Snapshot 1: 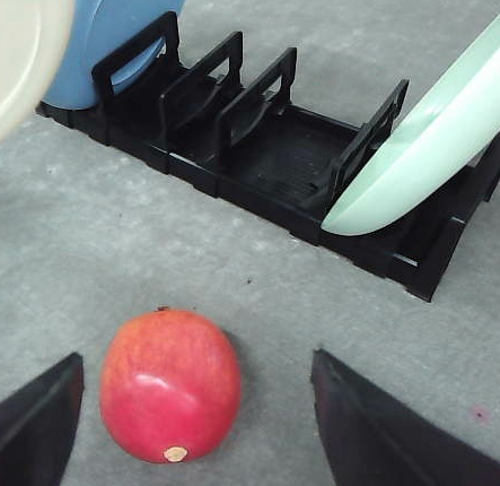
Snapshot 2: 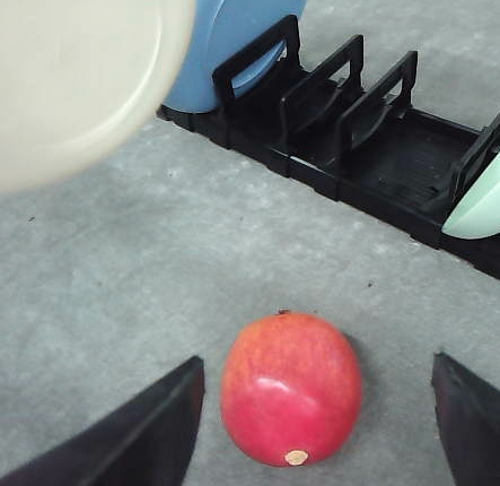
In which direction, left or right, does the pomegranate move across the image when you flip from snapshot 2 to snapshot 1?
Left

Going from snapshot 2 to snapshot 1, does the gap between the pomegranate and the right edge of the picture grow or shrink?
Grow

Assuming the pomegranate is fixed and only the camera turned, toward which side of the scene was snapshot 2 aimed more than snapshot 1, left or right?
Left

